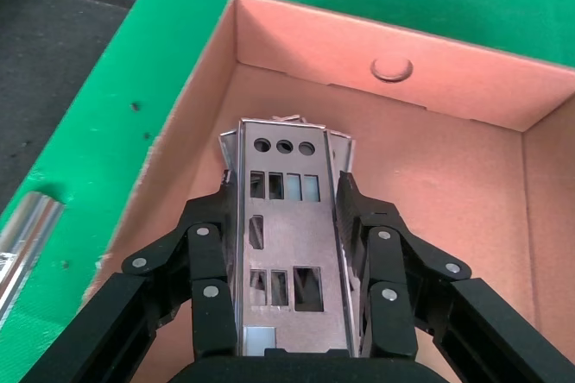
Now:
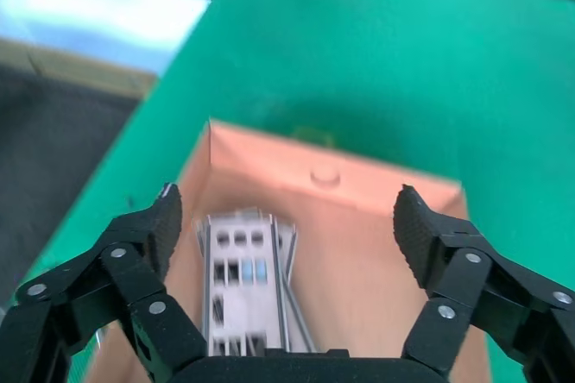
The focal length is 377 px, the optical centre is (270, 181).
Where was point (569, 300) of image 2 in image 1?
on the gripper
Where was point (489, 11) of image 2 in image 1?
out of view
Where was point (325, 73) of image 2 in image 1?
out of view
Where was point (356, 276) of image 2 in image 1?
[433, 190]
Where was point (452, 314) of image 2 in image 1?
on the gripper
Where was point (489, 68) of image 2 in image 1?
out of view
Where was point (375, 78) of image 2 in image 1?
out of view
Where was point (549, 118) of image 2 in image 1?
out of view
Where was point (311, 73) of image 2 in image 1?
out of view
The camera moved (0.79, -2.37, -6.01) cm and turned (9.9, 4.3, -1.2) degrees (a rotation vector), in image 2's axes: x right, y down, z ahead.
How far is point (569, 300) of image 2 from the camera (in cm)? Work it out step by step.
Same point in image 1: it moves with the camera, so can't triangulate
Estimated depth: about 9.7 cm
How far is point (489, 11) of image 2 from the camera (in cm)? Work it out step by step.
Same point in image 1: out of view, so can't triangulate
Estimated depth: about 45.4 cm
